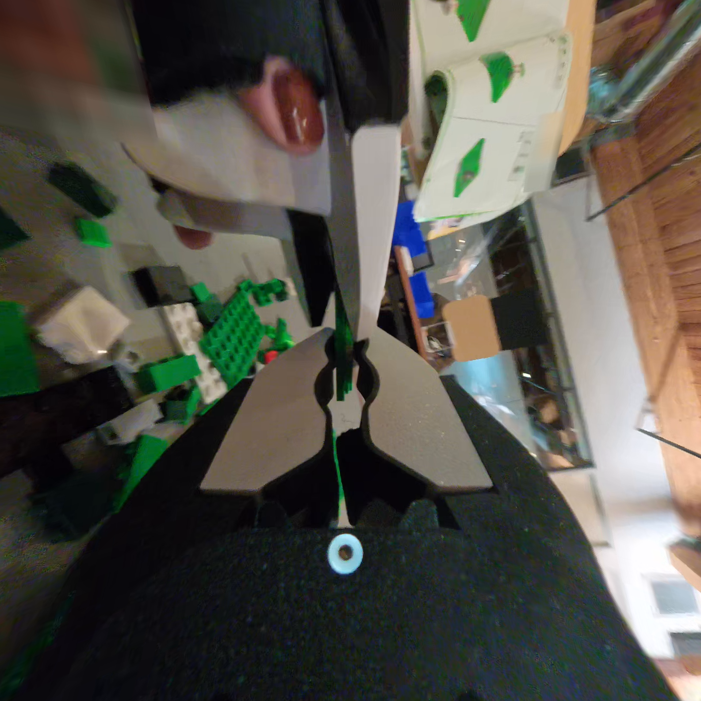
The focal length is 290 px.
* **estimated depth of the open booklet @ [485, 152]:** 1.1 feet
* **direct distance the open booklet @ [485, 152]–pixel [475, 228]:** 12.7 feet
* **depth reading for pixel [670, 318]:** 10.2 feet
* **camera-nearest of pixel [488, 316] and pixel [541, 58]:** pixel [541, 58]
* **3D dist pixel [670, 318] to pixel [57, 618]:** 15.2 feet
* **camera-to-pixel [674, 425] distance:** 10.4 feet
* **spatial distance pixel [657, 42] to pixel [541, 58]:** 9.2 feet
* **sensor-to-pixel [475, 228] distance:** 12.1 feet
